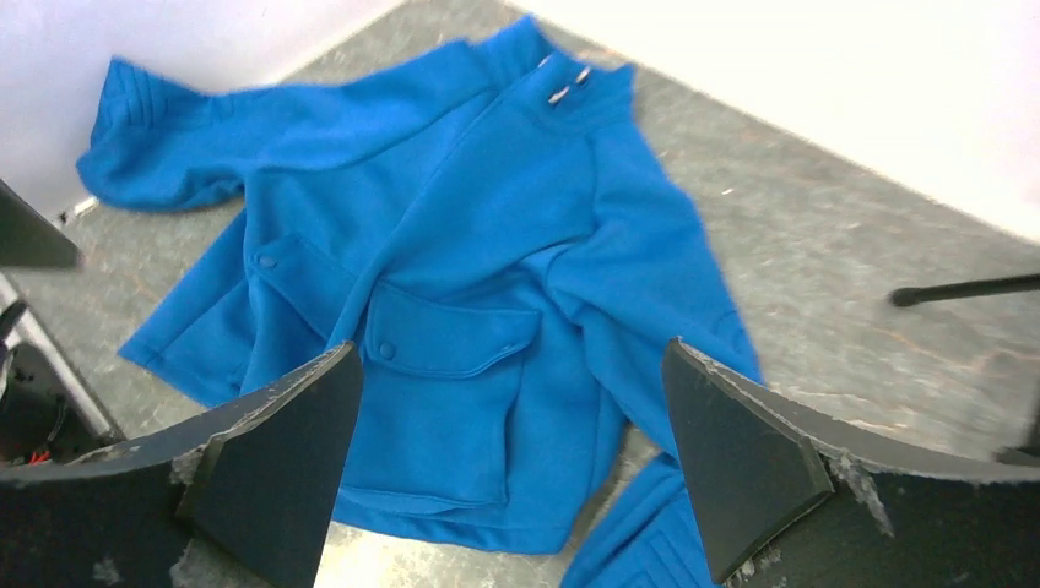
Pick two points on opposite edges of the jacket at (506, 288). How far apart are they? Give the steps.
Actual size ≈ 54.7 cm
Edges: (144, 325), (717, 267)
Size in the image = √((717 - 144)² + (325 - 267)²) = 576 px
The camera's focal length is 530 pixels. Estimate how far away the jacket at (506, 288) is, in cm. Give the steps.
Distance = focal length · actual size / size in the image = 530 · 54.7 / 576 = 50.3 cm
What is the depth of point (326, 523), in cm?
12.3
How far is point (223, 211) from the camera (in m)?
0.599
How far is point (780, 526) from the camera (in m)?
0.085
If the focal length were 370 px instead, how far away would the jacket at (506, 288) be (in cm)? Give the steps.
Distance = focal length · actual size / size in the image = 370 · 54.7 / 576 = 35.1 cm
